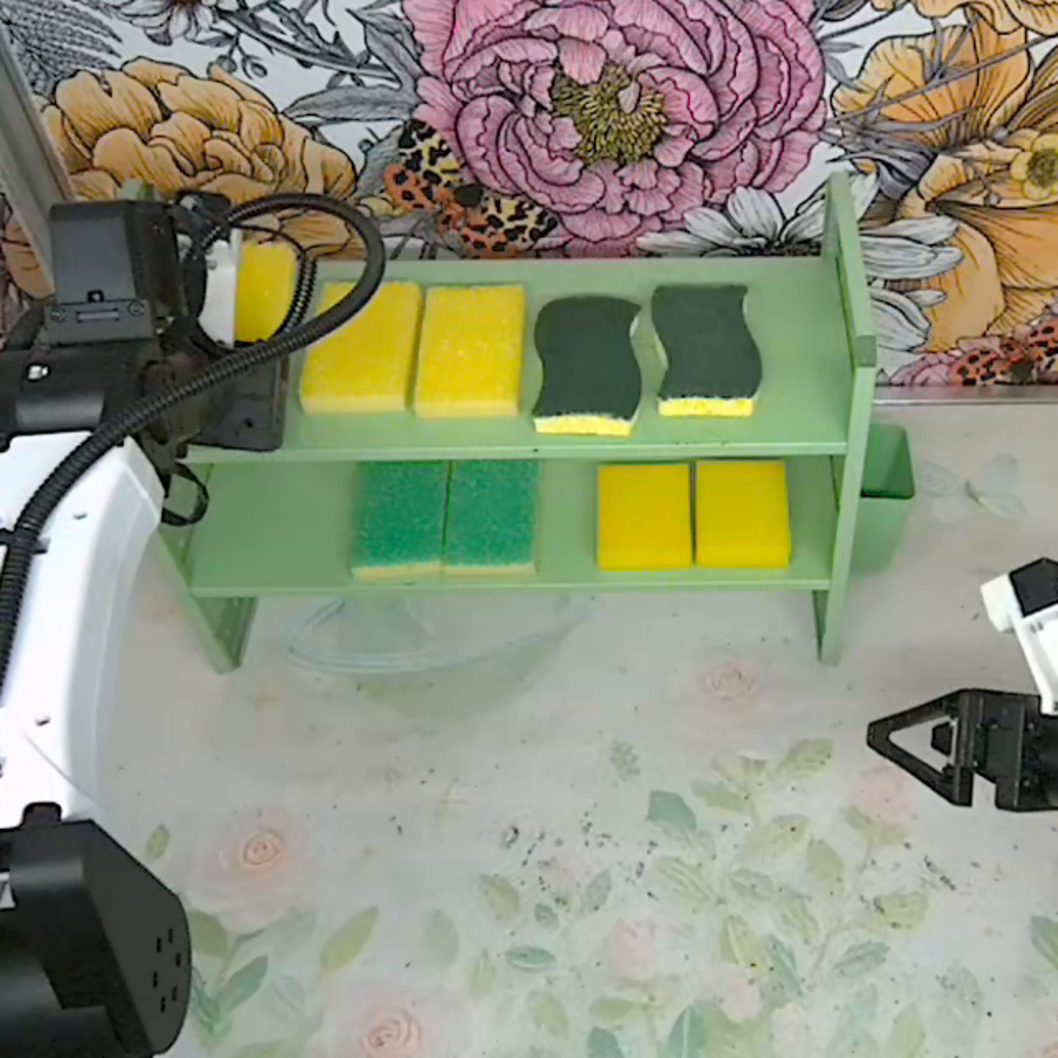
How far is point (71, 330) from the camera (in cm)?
61.1
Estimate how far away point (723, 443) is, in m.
0.829
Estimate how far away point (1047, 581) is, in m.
0.751
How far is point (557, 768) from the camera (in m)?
0.985
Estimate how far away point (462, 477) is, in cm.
98.5
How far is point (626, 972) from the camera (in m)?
0.877
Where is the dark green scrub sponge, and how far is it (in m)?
(712, 372), 0.846 m
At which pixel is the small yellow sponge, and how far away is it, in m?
(642, 507), 0.960 m
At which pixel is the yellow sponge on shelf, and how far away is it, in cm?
(741, 507), 96.2 cm
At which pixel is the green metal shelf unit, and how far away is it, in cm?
(477, 429), 83.4 cm
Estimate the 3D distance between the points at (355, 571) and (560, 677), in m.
0.202
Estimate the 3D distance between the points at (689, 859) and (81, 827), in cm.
55.0
